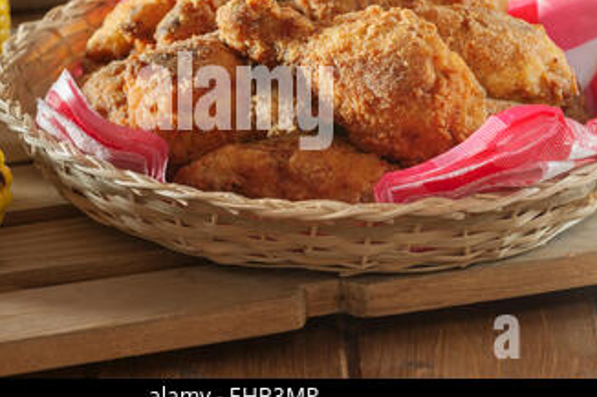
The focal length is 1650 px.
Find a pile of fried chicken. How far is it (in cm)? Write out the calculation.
Location: (339, 21)
Opposite edges: (90, 46), (563, 53)
Size in pixels = sqrt((563 - 90)**2 + (53 - 46)**2) = 473 px
Real size ~ 21.2 cm
Distance from the camera = focal length * real size / size in pixels = 1650 * 21.2 / 473 = 74.0 cm
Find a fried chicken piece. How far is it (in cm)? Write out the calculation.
Location: (369, 74)
Opposite edges: (224, 8), (480, 125)
Size in pixels = sqrt((480 - 224)**2 + (125 - 8)**2) = 281 px
Real size ~ 11.9 cm
Distance from the camera = focal length * real size / size in pixels = 1650 * 11.9 / 281 = 69.9 cm
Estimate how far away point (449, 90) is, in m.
0.694
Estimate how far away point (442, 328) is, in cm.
70.0
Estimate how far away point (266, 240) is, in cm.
68.8
